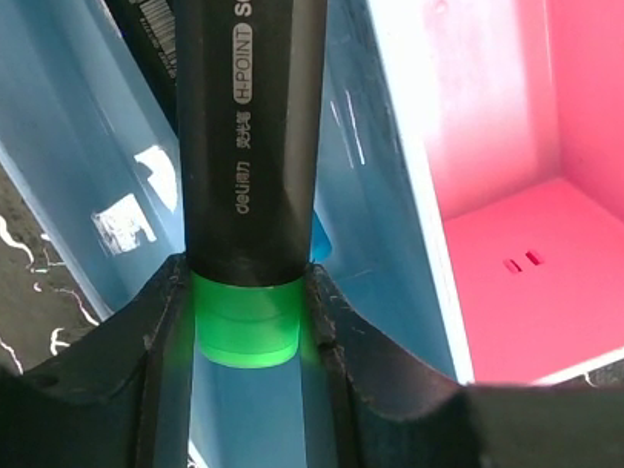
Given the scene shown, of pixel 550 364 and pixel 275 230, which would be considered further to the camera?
pixel 550 364

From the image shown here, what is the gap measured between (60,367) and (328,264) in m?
0.148

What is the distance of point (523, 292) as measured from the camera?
0.192m

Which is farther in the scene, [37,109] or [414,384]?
[37,109]

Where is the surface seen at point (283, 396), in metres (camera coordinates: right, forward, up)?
(-0.009, 0.187, -0.049)

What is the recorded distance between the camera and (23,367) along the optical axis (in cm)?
21.5

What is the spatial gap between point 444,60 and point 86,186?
0.384 feet

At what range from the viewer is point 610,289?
18.3 centimetres

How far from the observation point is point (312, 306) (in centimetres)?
11.0

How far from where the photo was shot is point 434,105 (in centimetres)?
19.7

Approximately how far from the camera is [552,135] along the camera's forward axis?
0.215 meters

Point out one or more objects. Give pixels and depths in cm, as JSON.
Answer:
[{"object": "pink bin", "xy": [564, 46], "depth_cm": 19.0}, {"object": "green-black marker", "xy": [248, 106], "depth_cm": 10.3}]

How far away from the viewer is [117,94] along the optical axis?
16.8cm

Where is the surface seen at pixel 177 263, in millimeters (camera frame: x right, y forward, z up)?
(-30, 132, -6)

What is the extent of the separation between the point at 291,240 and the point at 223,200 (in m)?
0.018

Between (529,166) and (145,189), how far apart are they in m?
0.135

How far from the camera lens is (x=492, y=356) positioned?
176 mm

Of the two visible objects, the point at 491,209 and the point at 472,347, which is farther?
the point at 491,209
